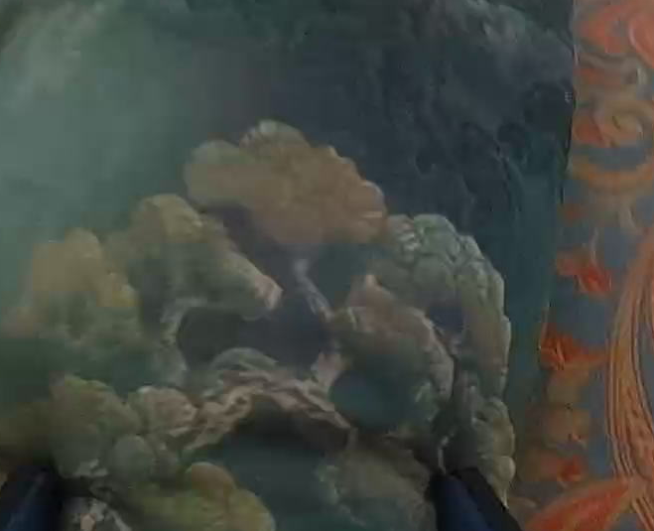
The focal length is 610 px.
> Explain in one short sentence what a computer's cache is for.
A cache keeps frequently used data close at hand so it can be fetched faster.
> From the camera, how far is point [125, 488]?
9.5 centimetres
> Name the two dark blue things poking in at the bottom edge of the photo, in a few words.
gripper fingers
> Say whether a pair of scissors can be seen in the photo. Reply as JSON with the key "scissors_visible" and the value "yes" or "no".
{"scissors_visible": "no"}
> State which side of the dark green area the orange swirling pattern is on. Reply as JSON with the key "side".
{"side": "right"}
